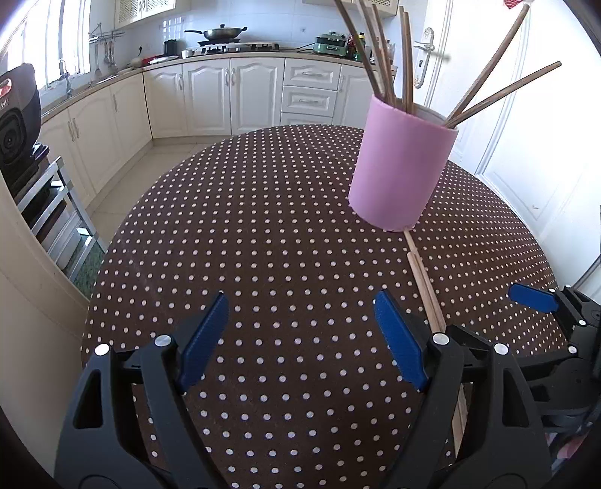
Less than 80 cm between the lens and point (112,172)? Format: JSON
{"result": false}
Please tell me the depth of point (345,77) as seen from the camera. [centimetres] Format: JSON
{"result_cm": 129.7}
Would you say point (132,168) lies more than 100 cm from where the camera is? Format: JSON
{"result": true}
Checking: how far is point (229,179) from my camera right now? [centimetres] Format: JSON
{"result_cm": 23.3}
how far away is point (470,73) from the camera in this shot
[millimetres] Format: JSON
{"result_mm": 356}
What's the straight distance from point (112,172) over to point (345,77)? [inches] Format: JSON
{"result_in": 71.0}
